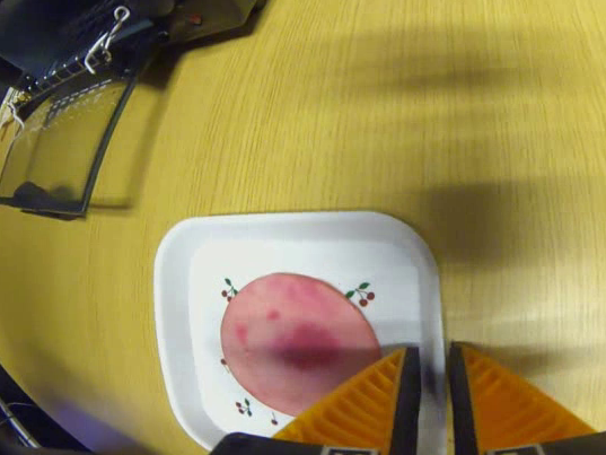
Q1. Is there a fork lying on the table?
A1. No, there isn't.

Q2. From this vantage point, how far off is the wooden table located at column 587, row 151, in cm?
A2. The wooden table located at column 587, row 151 sits about 13.4 cm away.

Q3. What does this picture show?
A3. It shows a gripper with orange fingers at the edge of a white, cherry-patterned dish that holds a round pink slice-like item.

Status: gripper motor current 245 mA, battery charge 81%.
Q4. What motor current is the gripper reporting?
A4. The gripper motor current is 245 mA.

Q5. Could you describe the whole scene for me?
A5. A white, rounded-corner dish with small cherry designs sits on a light wood-grain surface, holding a flat, round pink item. Orange and black gripper fingers reach in from the bottom edge, right at the side of the dish. In the upper left there is some dark equipment with a see-through, dark-edged panel and metal hooks.

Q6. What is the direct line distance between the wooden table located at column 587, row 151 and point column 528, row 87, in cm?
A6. Just about 4.9 cm.

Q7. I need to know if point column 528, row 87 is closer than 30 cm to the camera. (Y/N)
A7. Y.

